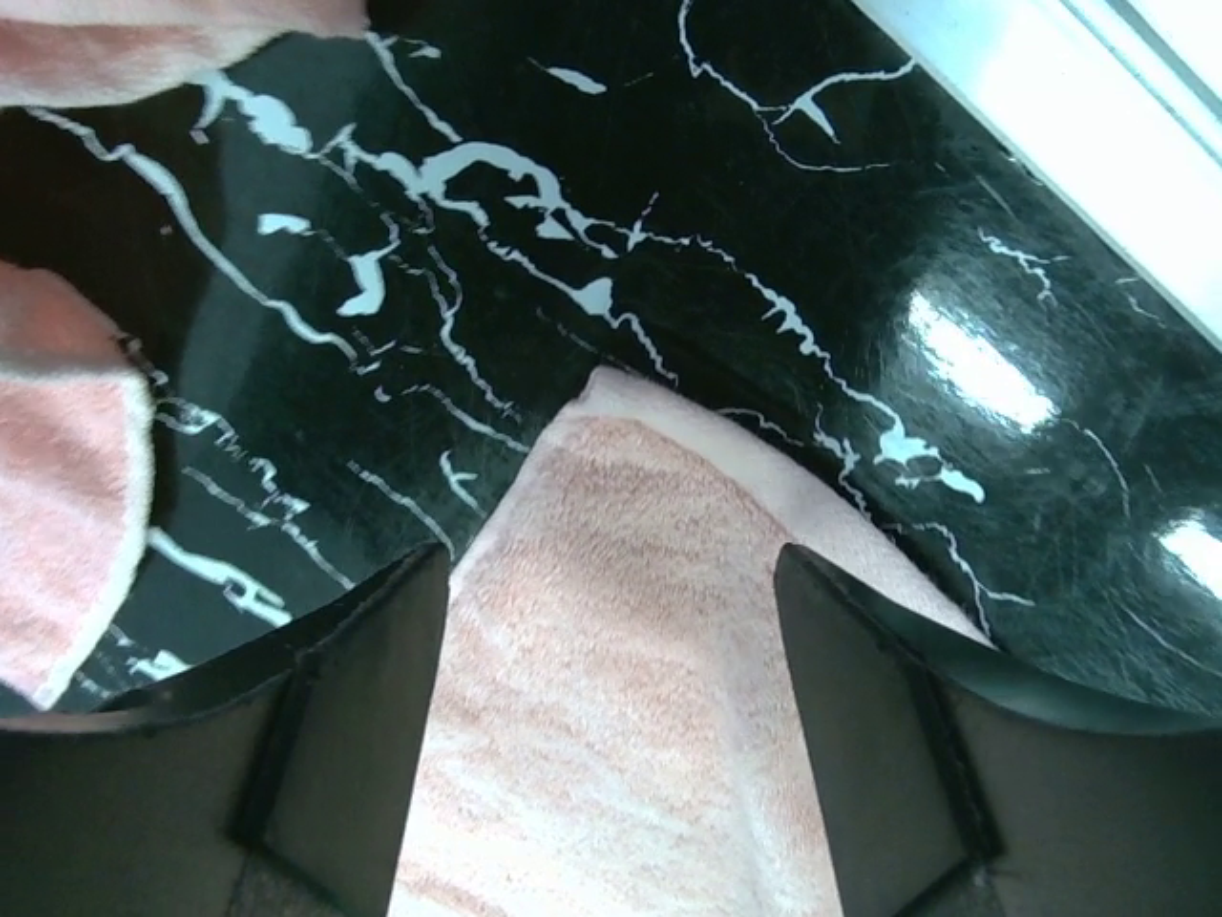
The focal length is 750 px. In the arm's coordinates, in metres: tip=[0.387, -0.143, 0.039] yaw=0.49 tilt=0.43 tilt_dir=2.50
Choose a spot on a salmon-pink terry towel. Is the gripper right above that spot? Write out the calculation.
Salmon-pink terry towel: pixel (73, 402)
Where the gripper would land: (629, 506)
Gap right in the image ≈ -0.138 m
Gap up in the image ≈ 0.017 m
Image right, in the arm's axes = (cos(yaw), sin(yaw)) = (cos(0.49), sin(0.49)) = (0.882, 0.471)
Image up, in the arm's axes = (-sin(yaw), cos(yaw)) = (-0.471, 0.882)
Move = gap right · image right + gap up · image up = -0.138 · (0.882, 0.471) + 0.017 · (-0.471, 0.882) = (-0.130, -0.050) m
New position = tip + move = (0.387, -0.143) + (-0.130, -0.050) = (0.257, -0.193) m
Length of the move = √((-0.130)² + (-0.050)²) = 0.139 m
Lined up (within 0.02 m)? 0.139 ≥ 0.02, so no
